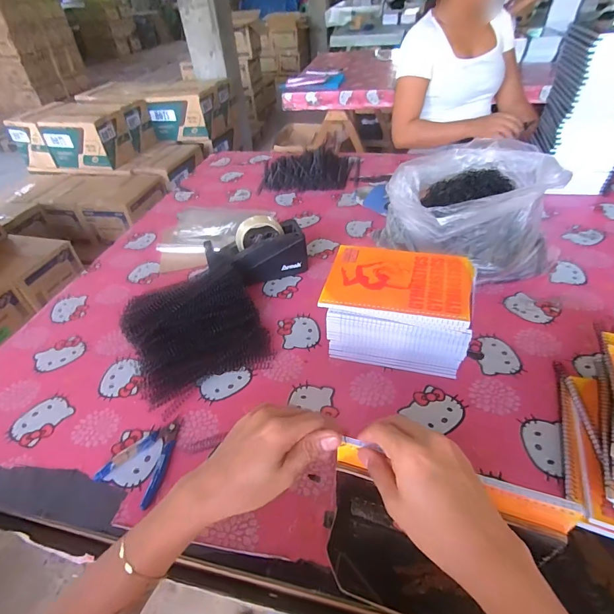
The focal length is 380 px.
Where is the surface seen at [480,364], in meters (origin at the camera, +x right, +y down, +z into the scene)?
(0.277, 0.091, 0.601)

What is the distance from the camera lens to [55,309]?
2.565 feet

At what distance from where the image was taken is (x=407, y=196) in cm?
70.9

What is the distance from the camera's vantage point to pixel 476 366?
1.960 feet

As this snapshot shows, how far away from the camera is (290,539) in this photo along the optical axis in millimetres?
437

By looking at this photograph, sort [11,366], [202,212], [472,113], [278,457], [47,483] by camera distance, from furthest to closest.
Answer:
[472,113], [202,212], [11,366], [47,483], [278,457]

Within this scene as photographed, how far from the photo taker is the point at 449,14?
1088 mm

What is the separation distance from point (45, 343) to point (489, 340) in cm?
80.8

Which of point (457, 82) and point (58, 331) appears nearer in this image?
point (58, 331)

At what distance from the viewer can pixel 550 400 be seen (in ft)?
1.773

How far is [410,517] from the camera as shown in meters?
0.279

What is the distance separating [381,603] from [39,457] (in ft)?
1.608

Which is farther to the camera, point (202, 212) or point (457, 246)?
point (202, 212)

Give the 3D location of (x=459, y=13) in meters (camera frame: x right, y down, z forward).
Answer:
(0.436, -0.837, 1.077)

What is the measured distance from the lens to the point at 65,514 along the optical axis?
18.69 inches

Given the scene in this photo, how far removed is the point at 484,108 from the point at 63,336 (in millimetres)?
1365

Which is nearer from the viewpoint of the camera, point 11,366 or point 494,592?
point 494,592

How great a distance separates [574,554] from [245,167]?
4.105 ft

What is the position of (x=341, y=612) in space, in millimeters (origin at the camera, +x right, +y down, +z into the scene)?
(35, 316, 390)

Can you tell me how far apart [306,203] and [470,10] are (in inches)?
28.30

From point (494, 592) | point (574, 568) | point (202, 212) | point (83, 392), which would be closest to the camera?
point (494, 592)

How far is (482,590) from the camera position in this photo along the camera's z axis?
0.832ft

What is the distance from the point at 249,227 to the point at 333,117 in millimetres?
1752
